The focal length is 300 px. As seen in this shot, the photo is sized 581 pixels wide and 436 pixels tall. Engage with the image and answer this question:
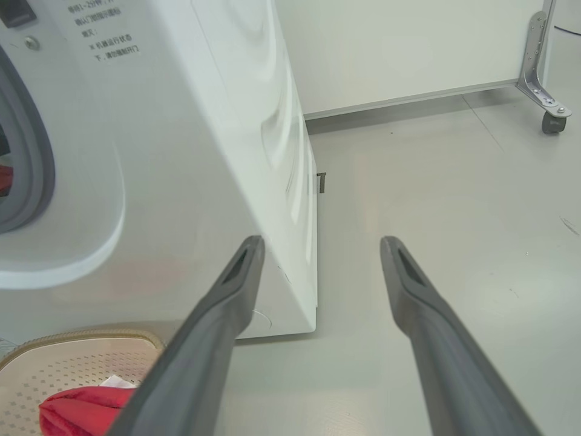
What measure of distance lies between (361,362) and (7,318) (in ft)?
1.70

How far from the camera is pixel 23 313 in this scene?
41.9 centimetres

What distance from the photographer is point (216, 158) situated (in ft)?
0.79

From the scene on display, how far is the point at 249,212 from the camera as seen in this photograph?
0.28 metres

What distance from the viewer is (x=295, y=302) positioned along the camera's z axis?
0.39 m

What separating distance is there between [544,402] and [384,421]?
198 mm

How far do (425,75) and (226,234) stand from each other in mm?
727

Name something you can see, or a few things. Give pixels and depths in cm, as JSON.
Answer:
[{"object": "white panel", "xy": [407, 49], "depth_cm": 72.5}, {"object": "metal bracket", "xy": [533, 54], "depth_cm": 70.1}, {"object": "castor", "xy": [555, 121], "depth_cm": 64.9}]

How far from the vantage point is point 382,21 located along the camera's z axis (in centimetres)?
69.1

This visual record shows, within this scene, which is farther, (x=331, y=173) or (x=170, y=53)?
(x=331, y=173)

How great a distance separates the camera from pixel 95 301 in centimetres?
38.7

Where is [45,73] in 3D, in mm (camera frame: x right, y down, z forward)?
(-171, -101, 220)

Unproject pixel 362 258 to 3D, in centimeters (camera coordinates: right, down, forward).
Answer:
(13.6, 7.5, 55.8)

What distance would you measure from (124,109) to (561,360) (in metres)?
0.55

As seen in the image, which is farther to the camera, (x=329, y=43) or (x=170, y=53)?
(x=329, y=43)

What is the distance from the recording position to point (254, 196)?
0.931ft

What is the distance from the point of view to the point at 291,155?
49.4 centimetres
